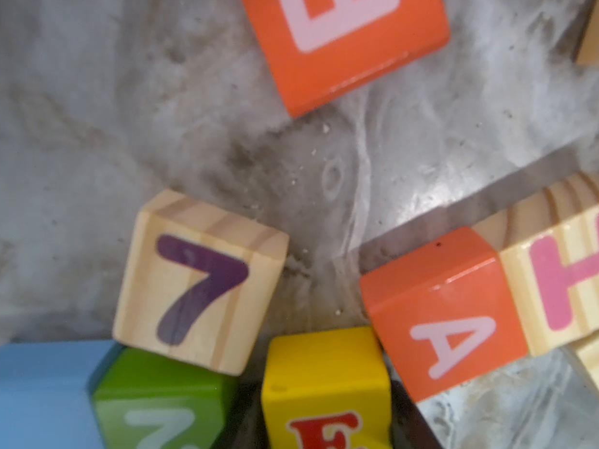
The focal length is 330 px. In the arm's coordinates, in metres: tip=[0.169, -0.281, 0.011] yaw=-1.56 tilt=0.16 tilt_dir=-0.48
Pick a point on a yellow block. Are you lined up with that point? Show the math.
Yellow block: at (326, 406)
Where the gripper would land: (328, 398)
Offset right in the image ≈ -0.002 m
Offset up in the image ≈ 0.016 m, after correcting for the viewing angle (in raw pixels, the point is below the landing spot)
Image right, in the arm's axes = (cos(yaw), sin(yaw)) = (cos(-1.56), sin(-1.56)) = (0.011, -1.000)
Image up, in the arm's axes = (-sin(yaw), cos(yaw)) = (1.000, 0.011)
Move = offset right × image right + offset up × image up = -0.002 × (0.011, -1.000) + 0.016 × (1.000, 0.011) = (0.016, 0.002) m
Goal = tip + move = (0.169, -0.281) + (0.016, 0.002) = (0.185, -0.279) m
Length of the move = √(0.016² + 0.002²) = 0.016 m
Lined up (within 0.02 m)? 0.016 < 0.02, so yes
